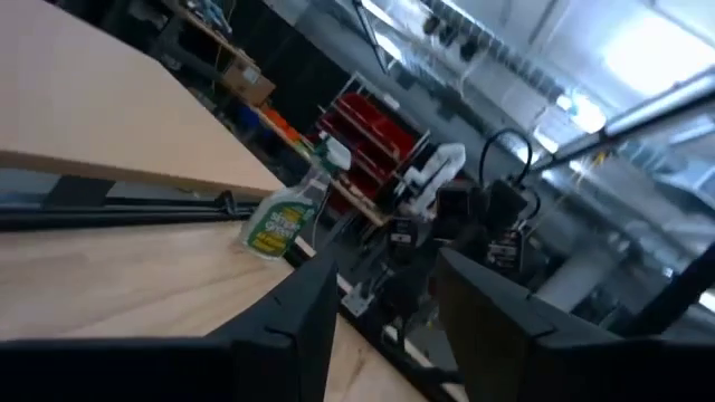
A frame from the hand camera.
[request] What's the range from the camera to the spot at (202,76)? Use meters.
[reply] 3.24 meters
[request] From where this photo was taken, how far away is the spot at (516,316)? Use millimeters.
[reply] 66 millimeters
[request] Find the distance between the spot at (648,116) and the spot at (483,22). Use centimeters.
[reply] 181 centimeters
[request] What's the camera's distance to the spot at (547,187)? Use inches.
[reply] 175 inches
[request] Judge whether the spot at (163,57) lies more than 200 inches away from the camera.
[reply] no
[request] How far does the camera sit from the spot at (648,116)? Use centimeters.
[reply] 240 centimeters
